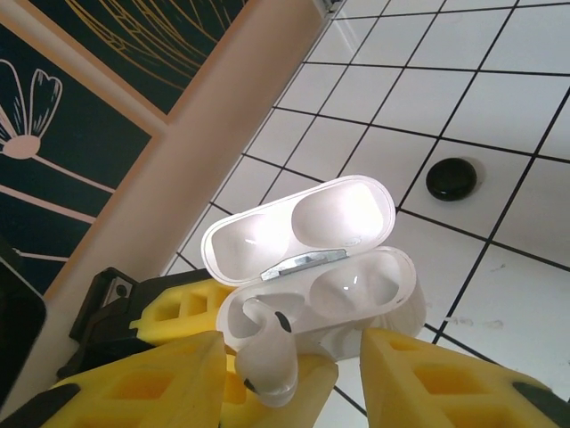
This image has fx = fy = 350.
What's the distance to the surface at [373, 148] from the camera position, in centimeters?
46.0
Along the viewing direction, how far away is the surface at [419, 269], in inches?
14.2
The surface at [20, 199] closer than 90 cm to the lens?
yes
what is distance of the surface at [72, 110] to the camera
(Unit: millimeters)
488
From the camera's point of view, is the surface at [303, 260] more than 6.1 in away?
no
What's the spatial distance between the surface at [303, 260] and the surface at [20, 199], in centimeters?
52.7
